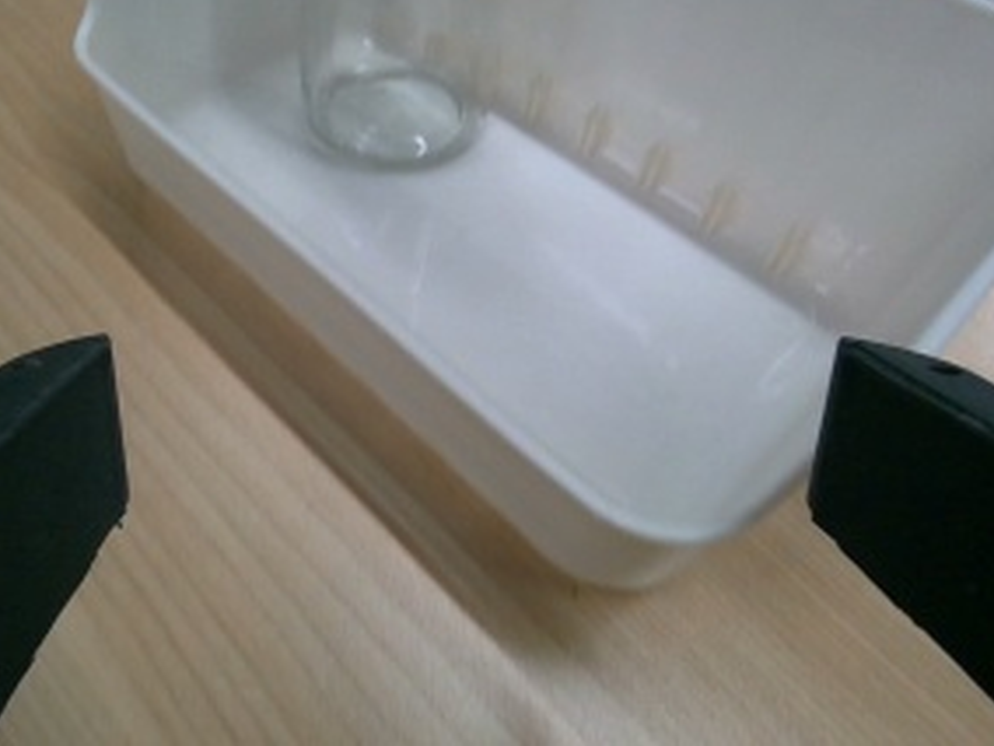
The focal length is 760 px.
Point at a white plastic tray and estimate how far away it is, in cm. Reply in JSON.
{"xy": [792, 138], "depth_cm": 21.3}
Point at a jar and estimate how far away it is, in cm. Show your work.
Position in the image: (390, 106)
Edges: (305, 34), (456, 37)
Span in the image = √((456 - 305)² + (37 - 34)²) = 151 px
Physical span ≈ 4.7 cm
Distance = focal length · physical span / span in the image = 760 · 4.7 / 151 = 23.7 cm
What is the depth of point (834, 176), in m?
0.210
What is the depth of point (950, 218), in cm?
18.9
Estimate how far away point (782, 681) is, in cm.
16.7
